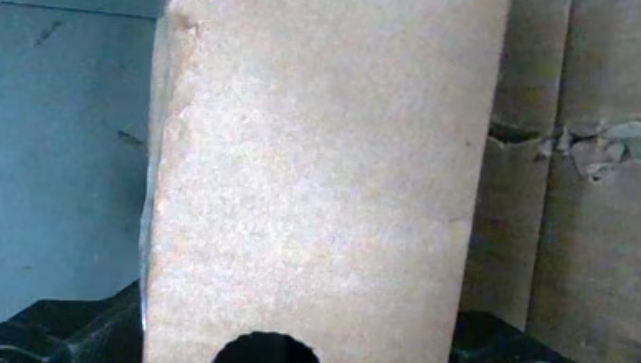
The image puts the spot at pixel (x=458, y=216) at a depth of 5 inches.
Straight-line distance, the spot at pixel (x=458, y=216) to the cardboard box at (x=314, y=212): 1 inch.
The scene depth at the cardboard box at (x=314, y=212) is 5 inches.
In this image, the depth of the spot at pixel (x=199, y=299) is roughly 5 inches.
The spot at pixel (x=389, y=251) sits 5 inches from the camera.
